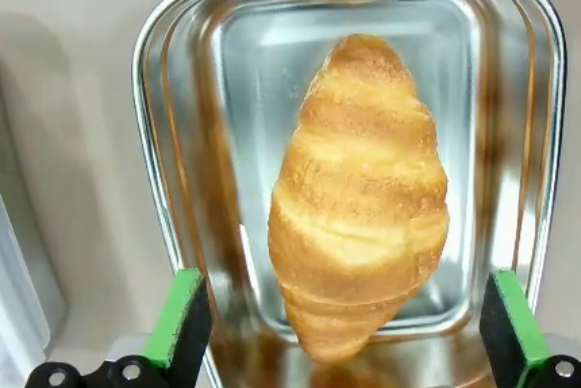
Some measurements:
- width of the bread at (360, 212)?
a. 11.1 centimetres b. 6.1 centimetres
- b
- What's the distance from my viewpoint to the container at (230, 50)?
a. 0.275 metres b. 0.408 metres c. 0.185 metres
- c
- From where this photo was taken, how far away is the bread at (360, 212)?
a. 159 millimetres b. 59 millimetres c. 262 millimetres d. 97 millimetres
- a
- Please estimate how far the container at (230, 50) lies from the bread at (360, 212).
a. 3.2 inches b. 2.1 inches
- a
